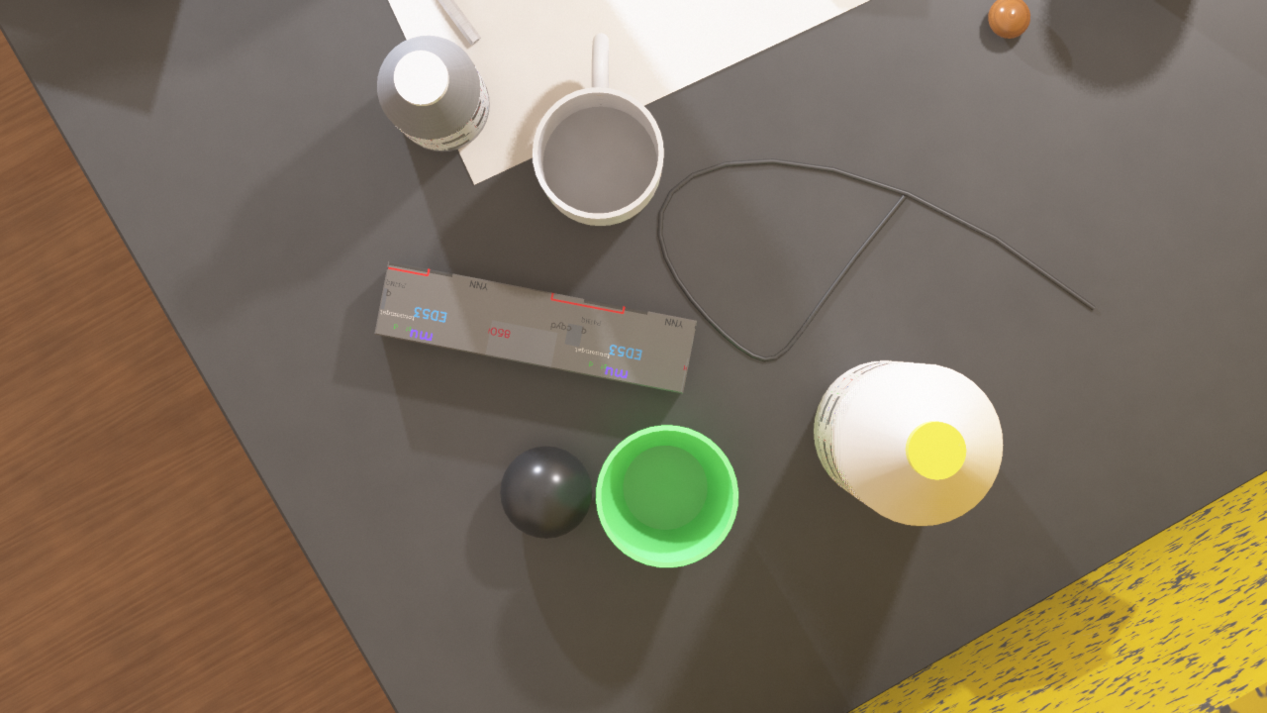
What's the depth to the bottle near column 434, row 93?
1.59 meters

depth from camera for the spot at column 685, row 461
1.77 meters

camera to the cup near column 667, row 496 distance pls
1.77 meters

